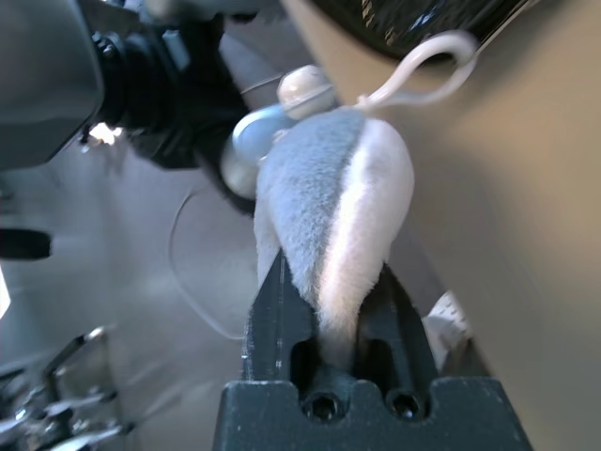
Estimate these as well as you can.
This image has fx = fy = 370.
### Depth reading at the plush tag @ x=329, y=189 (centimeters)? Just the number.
9.3

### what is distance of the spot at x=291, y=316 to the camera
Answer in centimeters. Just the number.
8.0

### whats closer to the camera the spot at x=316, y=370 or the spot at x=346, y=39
spot at x=316, y=370

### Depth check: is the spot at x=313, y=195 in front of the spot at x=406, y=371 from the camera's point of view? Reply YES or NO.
NO.

